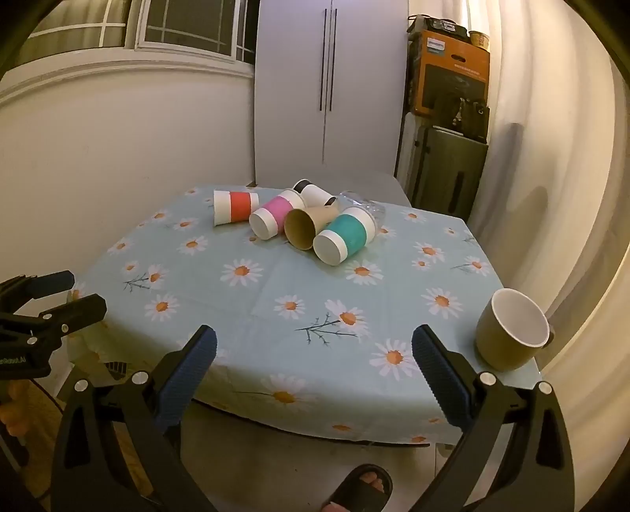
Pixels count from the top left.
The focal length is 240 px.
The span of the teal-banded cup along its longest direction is 10.9 centimetres.
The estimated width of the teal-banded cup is 6.0 centimetres.
